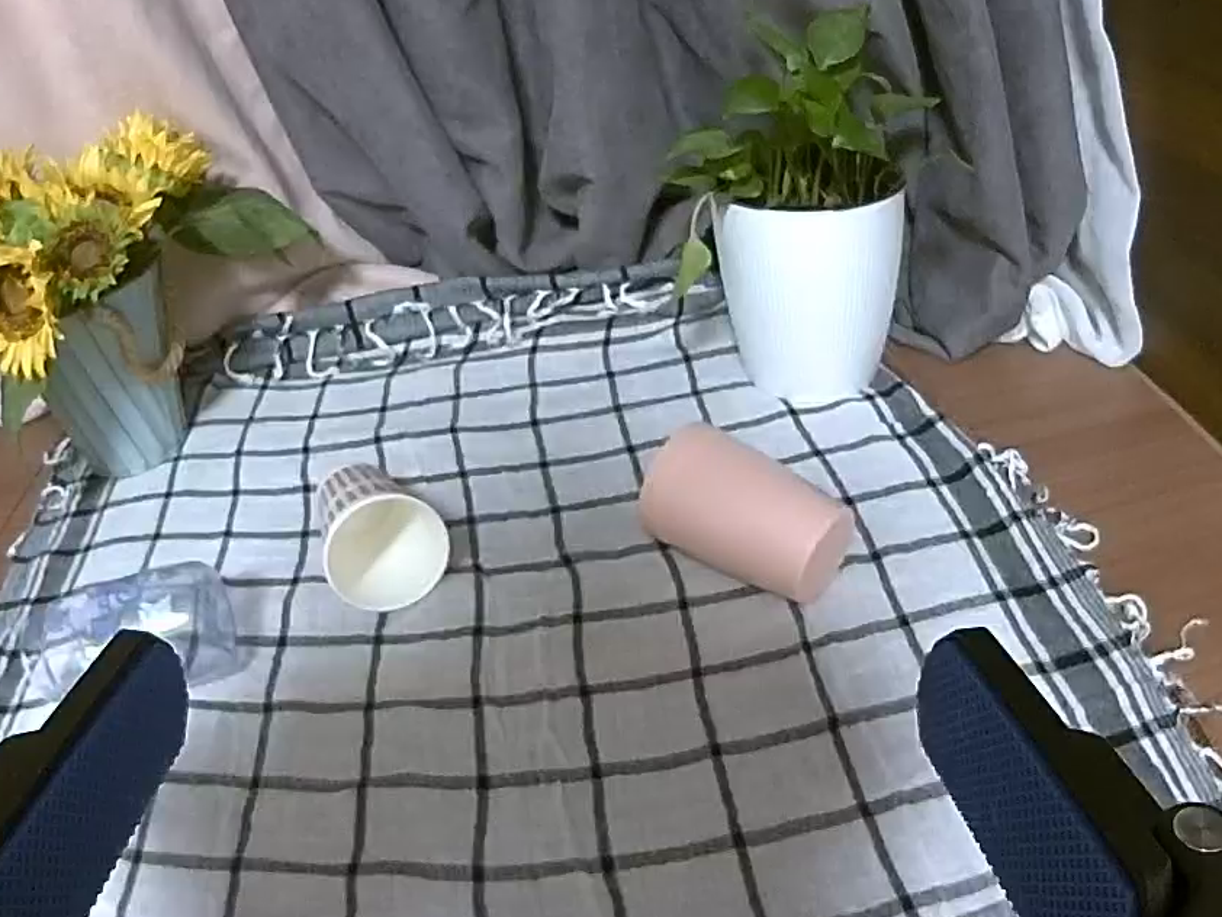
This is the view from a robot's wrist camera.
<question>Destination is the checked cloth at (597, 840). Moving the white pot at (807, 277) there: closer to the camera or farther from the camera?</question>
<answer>closer</answer>
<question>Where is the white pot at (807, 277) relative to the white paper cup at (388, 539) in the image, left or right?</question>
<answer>right</answer>
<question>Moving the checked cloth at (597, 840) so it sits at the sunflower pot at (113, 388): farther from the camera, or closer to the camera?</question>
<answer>farther</answer>
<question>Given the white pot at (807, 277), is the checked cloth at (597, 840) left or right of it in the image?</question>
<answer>left</answer>
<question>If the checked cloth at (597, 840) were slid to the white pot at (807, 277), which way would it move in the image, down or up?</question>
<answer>up</answer>
